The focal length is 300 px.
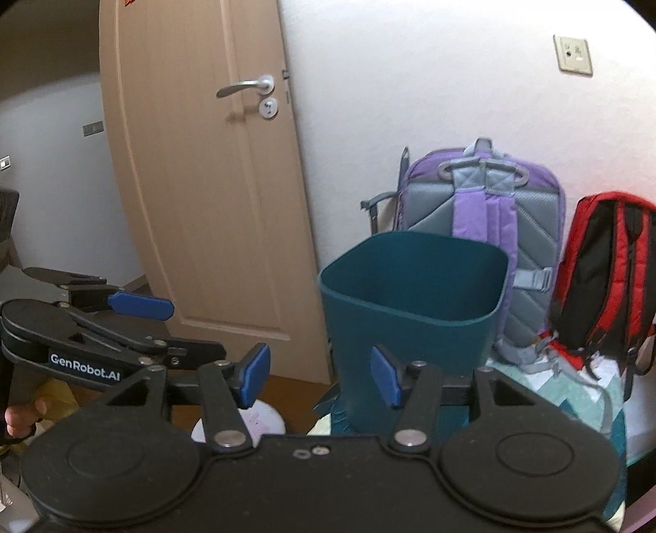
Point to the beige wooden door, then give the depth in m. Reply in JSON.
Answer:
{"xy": [197, 197], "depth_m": 0.883}

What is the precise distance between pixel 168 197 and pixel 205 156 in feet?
0.748

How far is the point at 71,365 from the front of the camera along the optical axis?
0.283ft

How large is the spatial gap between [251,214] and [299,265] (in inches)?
7.90

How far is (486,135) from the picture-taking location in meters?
0.544

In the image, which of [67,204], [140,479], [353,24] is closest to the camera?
[140,479]

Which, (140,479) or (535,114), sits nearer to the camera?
(140,479)

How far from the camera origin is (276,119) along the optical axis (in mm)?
693

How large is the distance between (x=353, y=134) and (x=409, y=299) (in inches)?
17.76

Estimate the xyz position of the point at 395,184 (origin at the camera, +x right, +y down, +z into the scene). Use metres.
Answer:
(0.182, -0.231, 0.720)

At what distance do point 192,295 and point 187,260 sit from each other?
0.510 feet

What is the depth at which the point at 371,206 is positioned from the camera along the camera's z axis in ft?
2.257

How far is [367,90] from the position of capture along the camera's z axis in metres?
0.638

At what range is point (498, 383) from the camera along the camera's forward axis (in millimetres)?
78

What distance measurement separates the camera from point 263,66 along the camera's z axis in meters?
0.633

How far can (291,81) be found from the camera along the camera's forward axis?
2.359 feet

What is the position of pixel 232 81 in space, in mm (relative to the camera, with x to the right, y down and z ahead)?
(-237, -522, 669)

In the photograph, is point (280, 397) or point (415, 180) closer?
point (415, 180)
